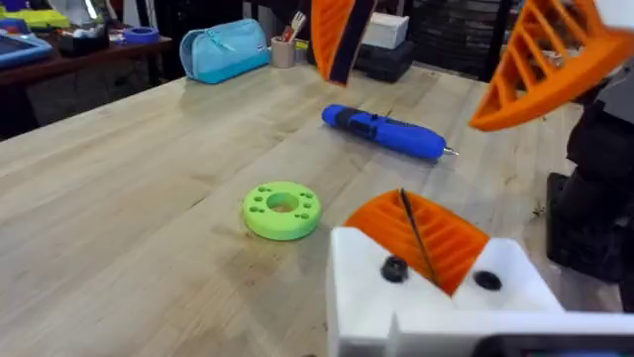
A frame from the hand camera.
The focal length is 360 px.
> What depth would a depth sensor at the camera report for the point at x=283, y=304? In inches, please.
about 13.2 in
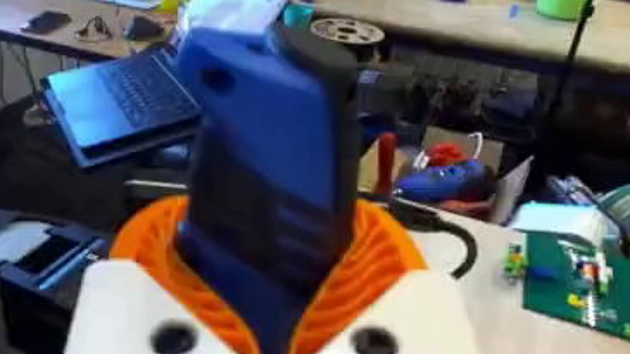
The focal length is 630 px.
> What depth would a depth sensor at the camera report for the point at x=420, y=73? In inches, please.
about 121.9 in
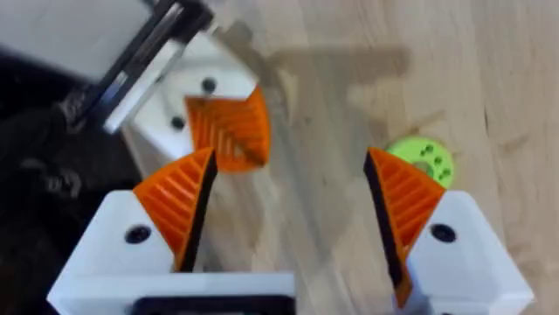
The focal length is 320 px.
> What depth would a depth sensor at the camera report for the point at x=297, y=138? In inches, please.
about 16.7 in
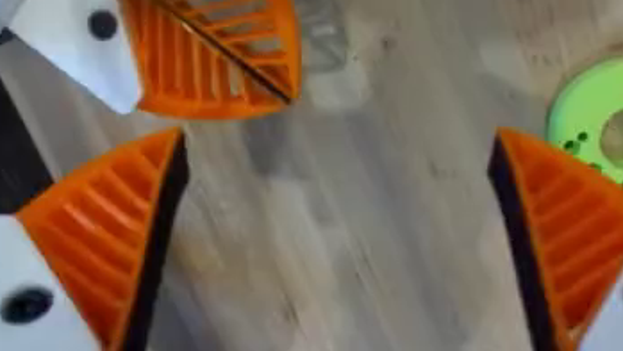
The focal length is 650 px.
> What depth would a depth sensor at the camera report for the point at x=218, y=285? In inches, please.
about 18.2 in
